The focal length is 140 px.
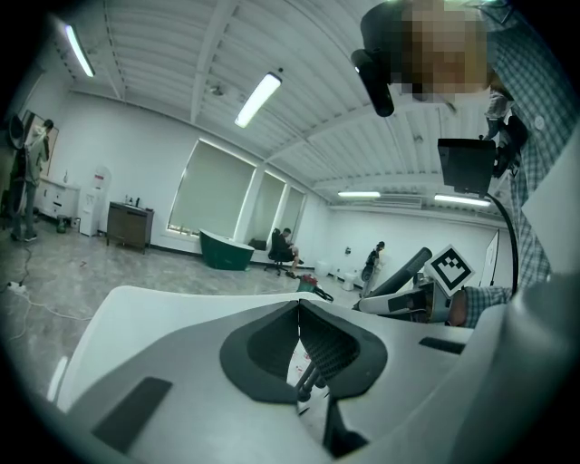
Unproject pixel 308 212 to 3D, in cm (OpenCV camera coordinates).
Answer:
(50.3, -65.0, 475.8)

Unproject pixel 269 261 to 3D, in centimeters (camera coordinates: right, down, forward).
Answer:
(-75.6, 93.8, 412.0)

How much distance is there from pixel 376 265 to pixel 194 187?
200.40 inches

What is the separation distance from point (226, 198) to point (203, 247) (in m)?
1.38

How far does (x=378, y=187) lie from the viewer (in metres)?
3.39

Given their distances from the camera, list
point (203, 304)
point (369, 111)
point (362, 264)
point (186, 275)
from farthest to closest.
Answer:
point (362, 264) → point (186, 275) → point (369, 111) → point (203, 304)

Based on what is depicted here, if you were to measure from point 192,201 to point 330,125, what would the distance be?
3.26m

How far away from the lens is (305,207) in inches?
183.83

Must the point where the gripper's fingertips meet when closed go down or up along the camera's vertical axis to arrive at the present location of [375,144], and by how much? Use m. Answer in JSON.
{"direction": "up", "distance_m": 1.649}

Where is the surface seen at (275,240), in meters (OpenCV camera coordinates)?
(-0.494, 0.261, 3.678)

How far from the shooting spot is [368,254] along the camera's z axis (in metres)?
4.17

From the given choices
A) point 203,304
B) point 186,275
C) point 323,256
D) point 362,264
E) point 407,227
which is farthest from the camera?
point 323,256

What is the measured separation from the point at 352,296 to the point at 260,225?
10.599ft

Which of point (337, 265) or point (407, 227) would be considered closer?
point (407, 227)

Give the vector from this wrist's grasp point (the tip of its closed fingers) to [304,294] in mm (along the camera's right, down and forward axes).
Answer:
(91, 596, 1203)

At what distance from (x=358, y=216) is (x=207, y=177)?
4802 millimetres

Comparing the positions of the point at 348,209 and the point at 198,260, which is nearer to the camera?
the point at 198,260

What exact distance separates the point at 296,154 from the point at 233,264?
297.5 cm

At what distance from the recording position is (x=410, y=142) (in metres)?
1.68

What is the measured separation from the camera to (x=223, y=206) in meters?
3.23

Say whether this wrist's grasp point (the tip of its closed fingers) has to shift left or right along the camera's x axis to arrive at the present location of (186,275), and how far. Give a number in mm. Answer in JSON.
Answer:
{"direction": "left", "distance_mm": 1822}

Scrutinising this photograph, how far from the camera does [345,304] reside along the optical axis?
2799 mm

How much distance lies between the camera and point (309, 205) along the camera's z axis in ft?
15.59

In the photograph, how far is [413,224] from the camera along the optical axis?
3.35m

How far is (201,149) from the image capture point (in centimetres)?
265.6

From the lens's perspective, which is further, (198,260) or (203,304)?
(198,260)

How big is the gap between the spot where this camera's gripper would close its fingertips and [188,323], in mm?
986
